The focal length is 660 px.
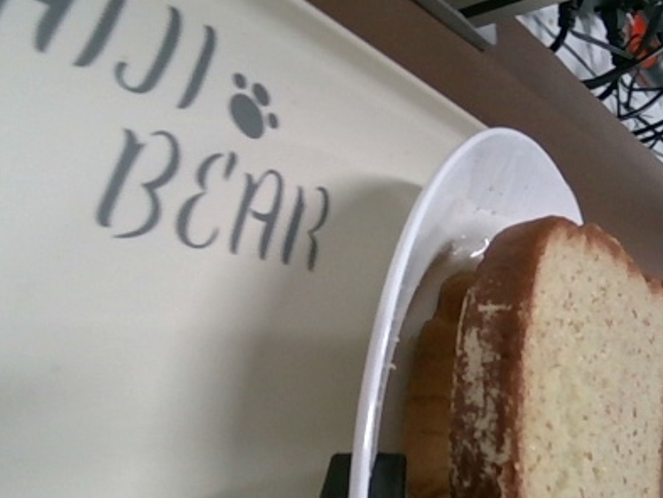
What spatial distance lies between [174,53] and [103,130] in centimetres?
3.5

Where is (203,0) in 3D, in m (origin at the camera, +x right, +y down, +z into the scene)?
(-0.038, -0.074, 0.200)

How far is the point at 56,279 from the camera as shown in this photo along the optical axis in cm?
15.8

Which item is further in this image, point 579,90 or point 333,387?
point 579,90

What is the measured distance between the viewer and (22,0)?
0.158 meters

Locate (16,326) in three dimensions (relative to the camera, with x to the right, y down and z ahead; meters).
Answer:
(-0.068, 0.017, 0.150)

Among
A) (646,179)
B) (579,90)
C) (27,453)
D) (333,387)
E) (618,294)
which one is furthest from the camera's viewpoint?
(646,179)

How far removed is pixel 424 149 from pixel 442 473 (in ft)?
0.531

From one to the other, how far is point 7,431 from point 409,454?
0.096m

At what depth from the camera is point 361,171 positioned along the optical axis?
253 mm

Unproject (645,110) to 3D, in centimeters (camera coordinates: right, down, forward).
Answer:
(31.3, -13.8, 61.8)

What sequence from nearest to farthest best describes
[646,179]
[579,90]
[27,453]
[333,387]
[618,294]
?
[27,453] → [618,294] → [333,387] → [579,90] → [646,179]

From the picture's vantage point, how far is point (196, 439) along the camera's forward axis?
0.595 ft

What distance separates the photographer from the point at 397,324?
0.171 metres

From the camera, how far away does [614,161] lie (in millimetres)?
539

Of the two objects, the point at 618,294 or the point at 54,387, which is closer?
the point at 54,387

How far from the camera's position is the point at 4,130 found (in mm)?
152

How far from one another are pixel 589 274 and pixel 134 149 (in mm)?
129

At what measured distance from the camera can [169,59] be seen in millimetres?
189

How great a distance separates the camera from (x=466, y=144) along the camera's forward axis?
0.181 metres

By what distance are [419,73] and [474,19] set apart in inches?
2.03

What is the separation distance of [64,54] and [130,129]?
23 millimetres

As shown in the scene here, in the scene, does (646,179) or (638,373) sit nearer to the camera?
(638,373)
